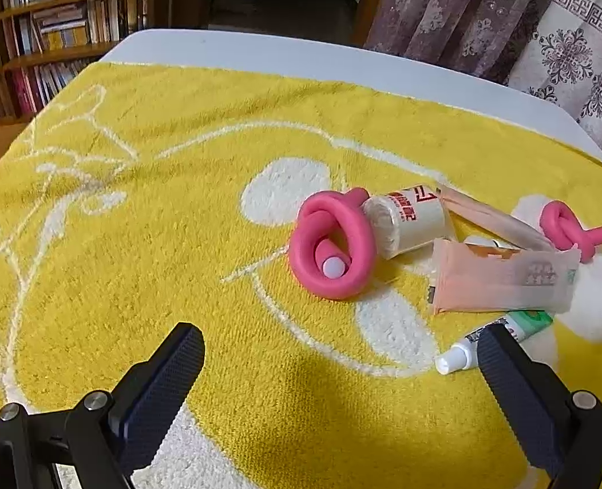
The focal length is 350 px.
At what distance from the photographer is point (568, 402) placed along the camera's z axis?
0.060 meters

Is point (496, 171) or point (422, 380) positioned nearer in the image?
point (422, 380)

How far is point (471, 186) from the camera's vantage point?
26.8 centimetres

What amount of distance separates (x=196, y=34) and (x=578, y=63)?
0.720 meters

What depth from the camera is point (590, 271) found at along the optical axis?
227 mm

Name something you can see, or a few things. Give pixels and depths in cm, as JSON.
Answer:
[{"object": "yellow towel", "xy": [163, 179], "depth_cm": 22.4}]

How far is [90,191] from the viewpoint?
20.7 centimetres

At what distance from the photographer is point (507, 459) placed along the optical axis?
0.433 feet

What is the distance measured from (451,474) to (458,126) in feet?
1.097

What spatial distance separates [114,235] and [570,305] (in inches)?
12.18

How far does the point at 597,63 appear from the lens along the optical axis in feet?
1.434

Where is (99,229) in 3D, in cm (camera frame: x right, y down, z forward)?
(-12.4, -0.8, 19.0)

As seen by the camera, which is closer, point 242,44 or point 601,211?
point 601,211

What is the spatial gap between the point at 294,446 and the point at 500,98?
20.78 inches

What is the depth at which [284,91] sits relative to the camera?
31.8 cm

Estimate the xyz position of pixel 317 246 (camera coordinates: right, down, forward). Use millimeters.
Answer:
(9, 1, 186)

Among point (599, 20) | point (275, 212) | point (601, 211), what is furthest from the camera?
point (599, 20)

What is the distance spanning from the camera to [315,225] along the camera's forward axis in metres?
0.189
